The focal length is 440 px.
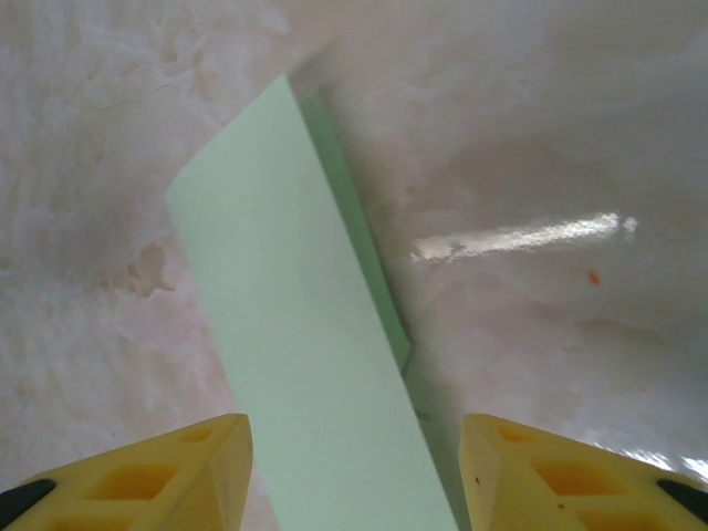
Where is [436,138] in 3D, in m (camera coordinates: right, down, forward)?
(0.025, -0.040, 0.131)

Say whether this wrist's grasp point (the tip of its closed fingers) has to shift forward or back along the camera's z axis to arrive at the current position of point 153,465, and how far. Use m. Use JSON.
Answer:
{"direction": "back", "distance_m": 0.023}

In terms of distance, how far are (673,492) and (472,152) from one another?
3.67 inches

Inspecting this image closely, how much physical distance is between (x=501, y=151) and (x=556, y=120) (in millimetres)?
16

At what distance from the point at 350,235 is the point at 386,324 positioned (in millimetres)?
34

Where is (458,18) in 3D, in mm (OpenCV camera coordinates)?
(30, -72, 123)

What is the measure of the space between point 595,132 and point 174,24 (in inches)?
7.20

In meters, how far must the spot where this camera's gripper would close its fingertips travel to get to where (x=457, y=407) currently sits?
0.056

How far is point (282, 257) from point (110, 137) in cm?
14.1

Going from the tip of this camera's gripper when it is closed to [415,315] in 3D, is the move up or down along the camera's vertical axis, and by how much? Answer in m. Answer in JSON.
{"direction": "up", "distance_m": 0.020}

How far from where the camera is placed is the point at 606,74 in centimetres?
10.5

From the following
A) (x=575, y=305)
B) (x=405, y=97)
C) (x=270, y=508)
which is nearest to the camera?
(x=575, y=305)

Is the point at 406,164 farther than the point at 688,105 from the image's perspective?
Yes

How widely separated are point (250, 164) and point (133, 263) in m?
0.109

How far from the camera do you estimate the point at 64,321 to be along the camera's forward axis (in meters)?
0.303

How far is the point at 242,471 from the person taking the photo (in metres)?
0.088

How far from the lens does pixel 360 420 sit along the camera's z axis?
0.161m

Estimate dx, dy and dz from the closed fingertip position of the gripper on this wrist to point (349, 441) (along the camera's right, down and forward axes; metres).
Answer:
(-0.003, 0.030, 0.072)

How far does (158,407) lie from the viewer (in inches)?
9.58

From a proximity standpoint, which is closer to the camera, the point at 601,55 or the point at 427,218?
the point at 601,55

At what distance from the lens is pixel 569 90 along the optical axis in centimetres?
11.0

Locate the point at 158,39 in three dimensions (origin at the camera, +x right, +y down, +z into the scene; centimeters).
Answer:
(-9.2, -10.8, 20.2)

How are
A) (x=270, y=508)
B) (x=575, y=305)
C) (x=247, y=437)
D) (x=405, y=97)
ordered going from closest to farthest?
1. (x=247, y=437)
2. (x=575, y=305)
3. (x=405, y=97)
4. (x=270, y=508)

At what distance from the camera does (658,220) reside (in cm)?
10.2

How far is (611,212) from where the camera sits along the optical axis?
10.8 cm

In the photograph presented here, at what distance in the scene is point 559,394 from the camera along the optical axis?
0.393ft

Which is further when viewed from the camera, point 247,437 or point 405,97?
point 405,97
